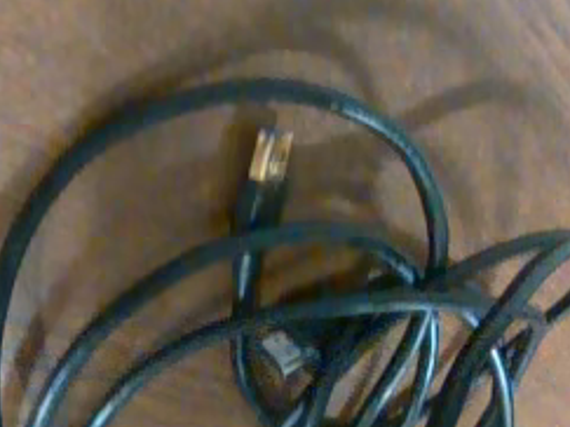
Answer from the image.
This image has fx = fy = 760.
**Question:** What distance is the surface at 510,148 from the camera at? A rough figure will do. Spell it out.
**Answer:** two hundred sixty-nine millimetres

**Question:** Estimate how far from the lens the surface at 73,301 is. A rough figure will do. Spell it out.
**Answer:** one hundred eighty-five millimetres

**Question:** Is the surface at 306,287 nearer to the camera than the surface at 167,118, or the other way round?
**Answer:** the surface at 167,118

**Question:** From the camera, how far is the surface at 195,148? A rough figure will do. Spell it out.
**Answer:** one hundred ninety-one millimetres

**Question:** Tell me the distance from the camera to the surface at 402,207. A rough figure will do. Spell it out.
**Answer:** two hundred forty-seven millimetres

